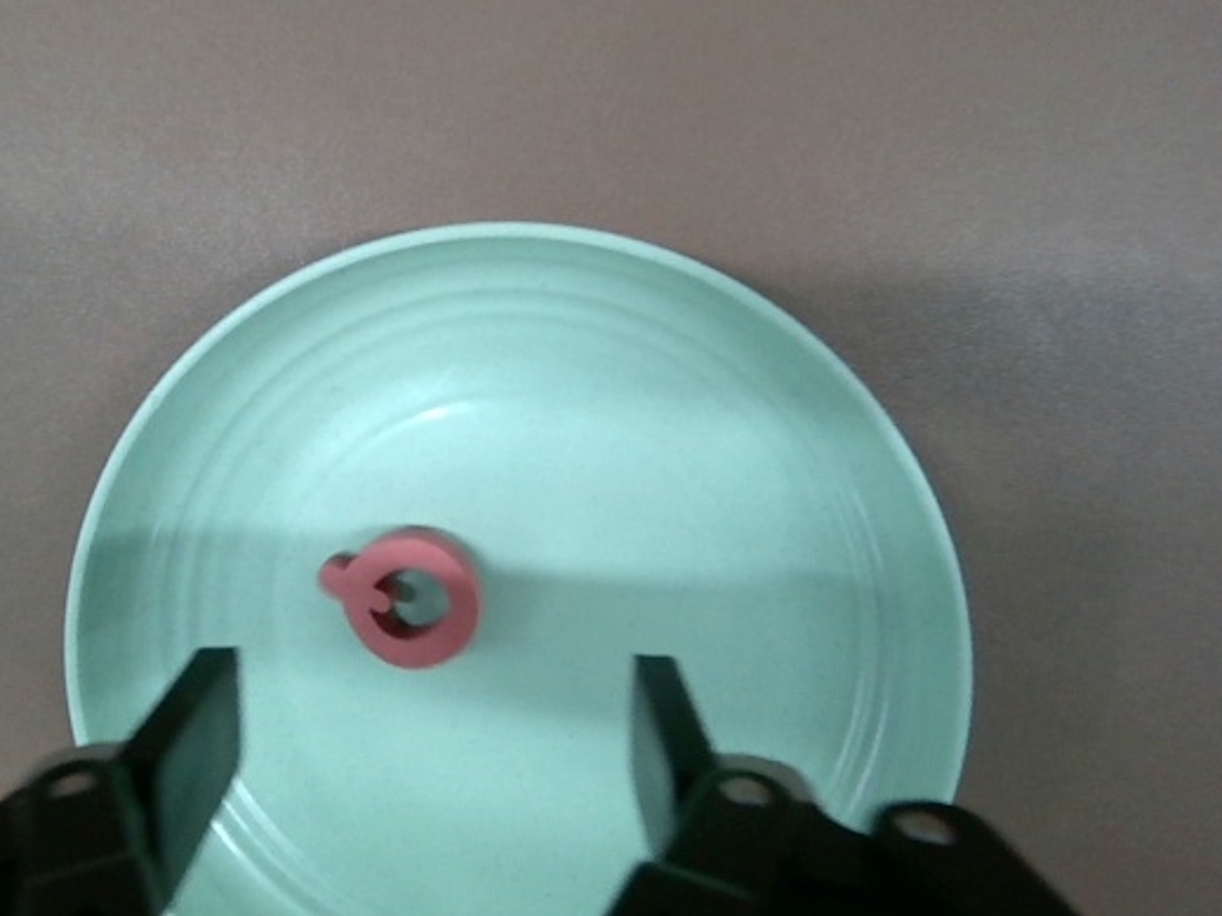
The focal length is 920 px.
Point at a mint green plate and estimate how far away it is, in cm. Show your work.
Location: (665, 474)
Opposite edges: (74, 575), (957, 575)
Size in the image = 957 - 74 = 883 px
True size ≈ 19.2 cm
Distance = focal length * true size / size in the image = 920 * 19.2 / 883 = 20.0 cm
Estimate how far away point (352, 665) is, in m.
0.22
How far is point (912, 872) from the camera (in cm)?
9.6
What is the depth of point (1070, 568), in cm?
21.8
